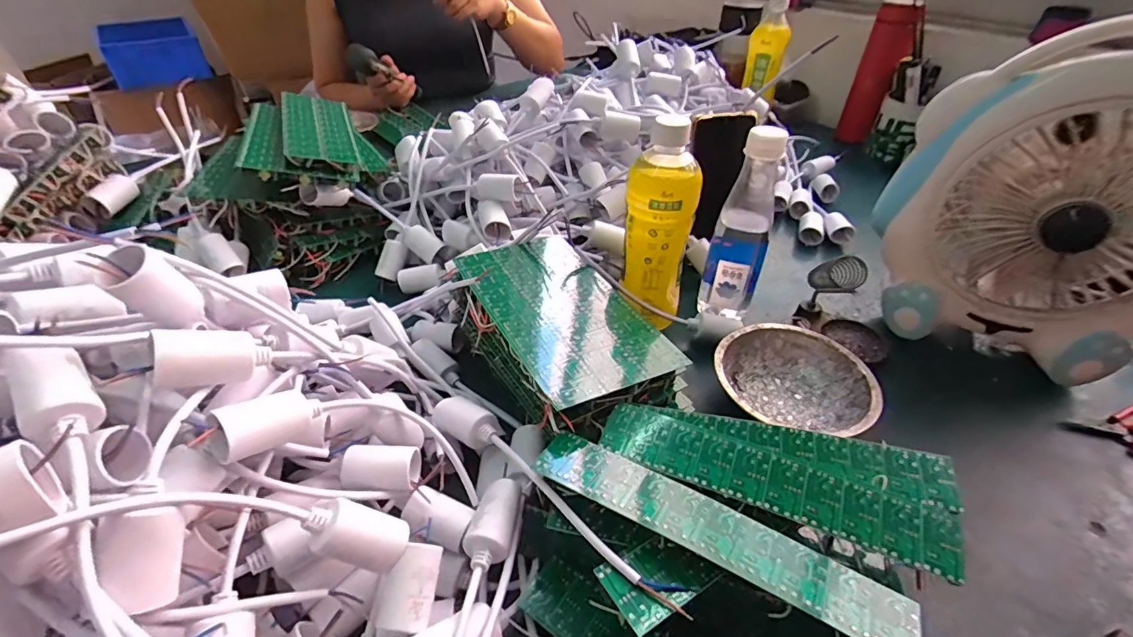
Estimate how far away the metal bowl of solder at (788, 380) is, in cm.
43.1
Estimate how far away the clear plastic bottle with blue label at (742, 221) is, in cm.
47.3
